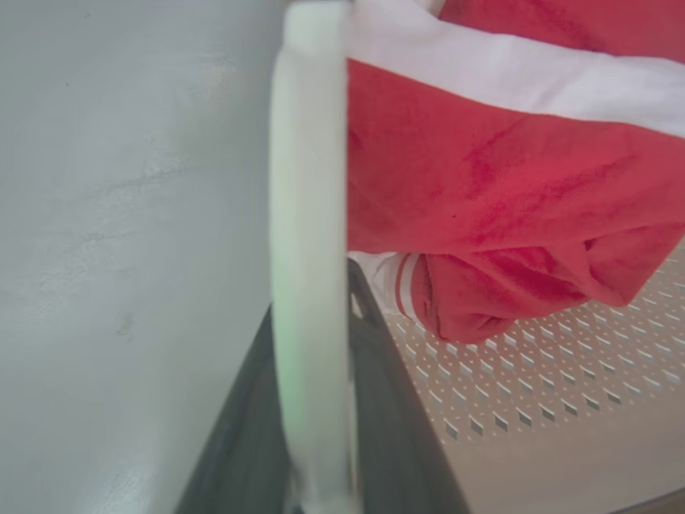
the surface at [63, 156] or the surface at [148, 408] farther away:
the surface at [148, 408]
